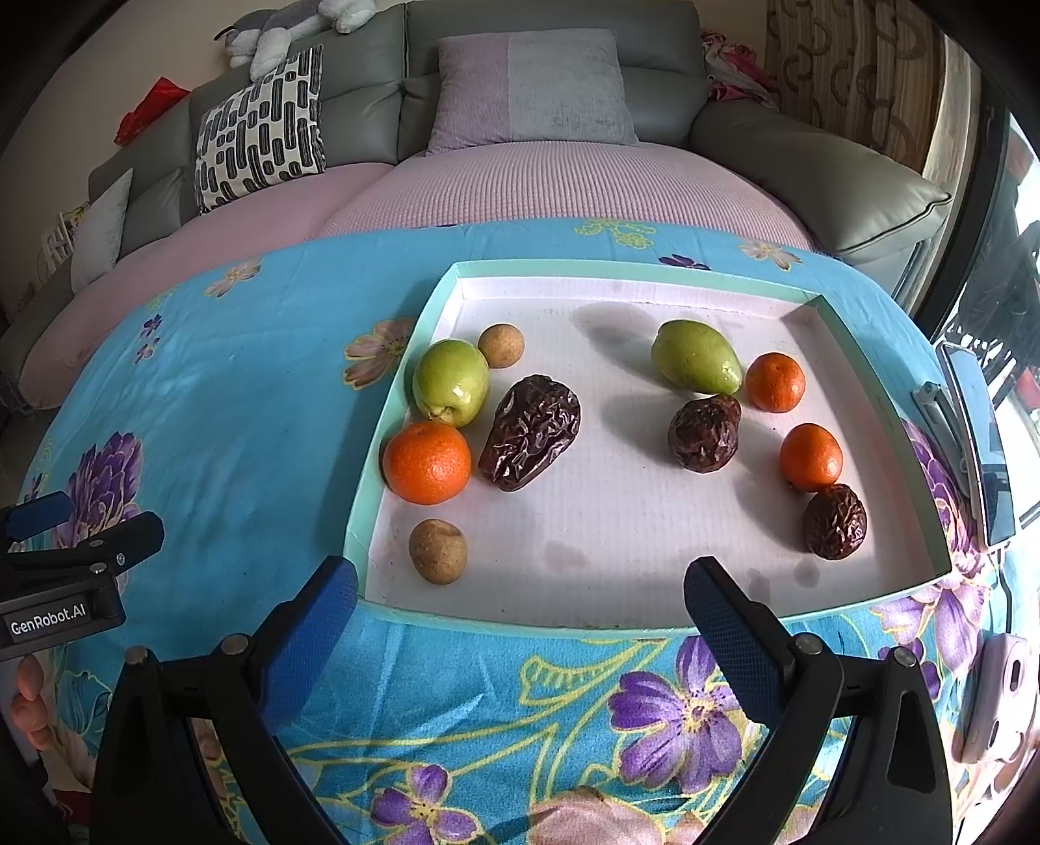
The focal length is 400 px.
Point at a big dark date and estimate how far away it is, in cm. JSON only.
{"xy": [536, 424], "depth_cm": 17.4}
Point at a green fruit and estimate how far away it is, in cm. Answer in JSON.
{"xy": [691, 353], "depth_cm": 19.0}
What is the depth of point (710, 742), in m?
0.112
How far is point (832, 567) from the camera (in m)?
0.146
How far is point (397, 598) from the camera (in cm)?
15.7
